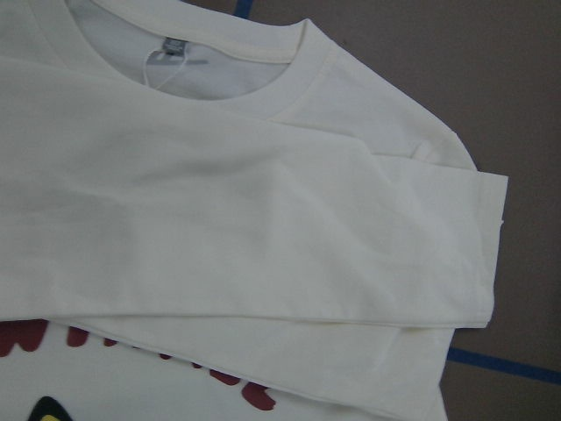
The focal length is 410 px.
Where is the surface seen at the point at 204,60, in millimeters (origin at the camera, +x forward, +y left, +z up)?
(271, 50, 101)

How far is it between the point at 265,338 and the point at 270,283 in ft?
0.111

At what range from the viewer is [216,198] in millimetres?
256

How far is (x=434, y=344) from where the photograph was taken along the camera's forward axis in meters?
0.289

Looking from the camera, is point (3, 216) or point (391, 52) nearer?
point (3, 216)

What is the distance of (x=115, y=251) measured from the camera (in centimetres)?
23.4

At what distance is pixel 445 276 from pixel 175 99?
0.226m

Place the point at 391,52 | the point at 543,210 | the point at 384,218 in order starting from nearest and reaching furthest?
the point at 384,218 < the point at 391,52 < the point at 543,210

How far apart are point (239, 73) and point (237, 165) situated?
0.217 ft

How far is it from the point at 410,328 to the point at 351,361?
0.167 ft

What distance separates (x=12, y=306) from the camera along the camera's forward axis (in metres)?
0.216

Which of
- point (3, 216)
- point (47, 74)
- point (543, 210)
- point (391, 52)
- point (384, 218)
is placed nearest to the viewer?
point (3, 216)

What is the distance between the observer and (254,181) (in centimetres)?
26.5

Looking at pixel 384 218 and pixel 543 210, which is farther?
pixel 543 210

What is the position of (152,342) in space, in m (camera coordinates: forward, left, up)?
(0.236, 0.075, -0.076)

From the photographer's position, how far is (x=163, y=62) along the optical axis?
0.862 ft

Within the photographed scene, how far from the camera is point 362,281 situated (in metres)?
0.276

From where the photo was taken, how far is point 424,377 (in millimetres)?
283

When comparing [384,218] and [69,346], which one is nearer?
[69,346]

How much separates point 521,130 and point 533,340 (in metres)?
0.175

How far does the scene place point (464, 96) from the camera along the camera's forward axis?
0.332 m

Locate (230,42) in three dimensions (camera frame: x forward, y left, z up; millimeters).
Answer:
(278, 34, 116)

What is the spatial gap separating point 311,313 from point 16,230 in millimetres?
178
